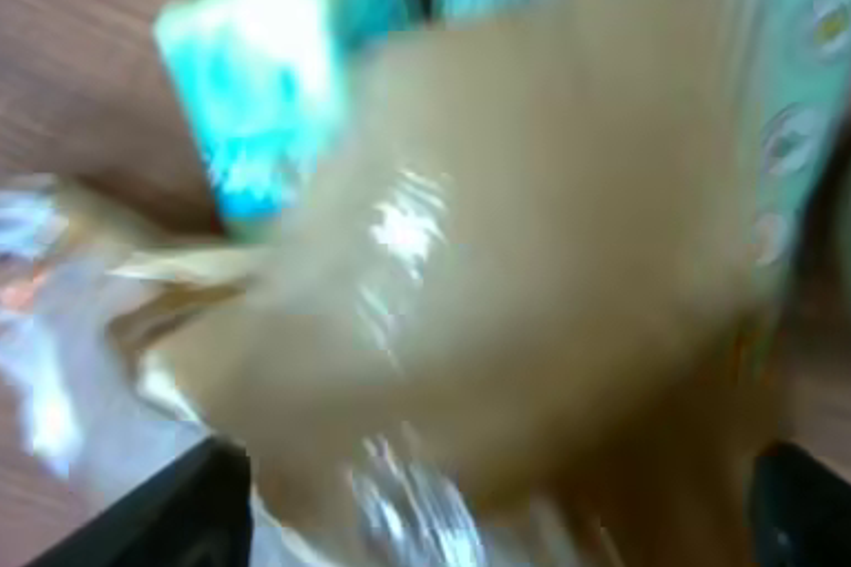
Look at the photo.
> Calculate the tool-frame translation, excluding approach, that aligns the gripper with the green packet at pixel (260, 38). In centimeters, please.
Left 4 cm / up 5 cm
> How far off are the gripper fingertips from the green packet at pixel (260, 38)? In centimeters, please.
About 8 cm
